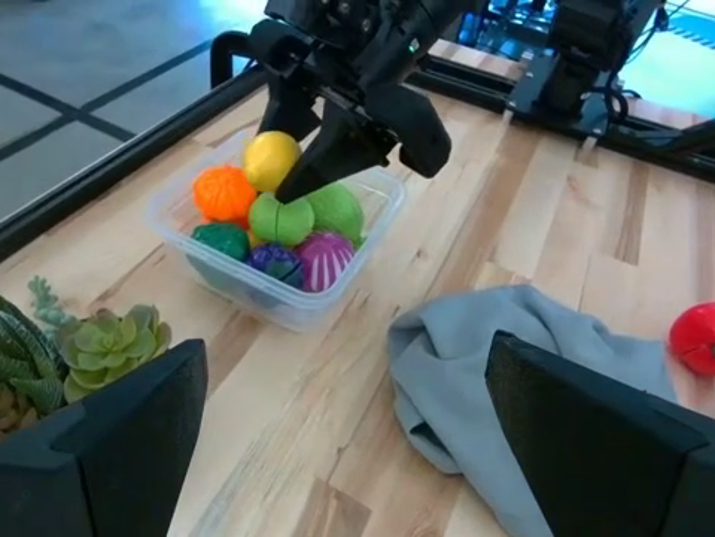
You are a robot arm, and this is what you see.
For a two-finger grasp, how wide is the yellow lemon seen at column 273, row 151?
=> 3.4 cm
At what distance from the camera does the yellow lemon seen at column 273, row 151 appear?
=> 33.2 cm
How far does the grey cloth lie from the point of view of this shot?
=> 33.5 cm
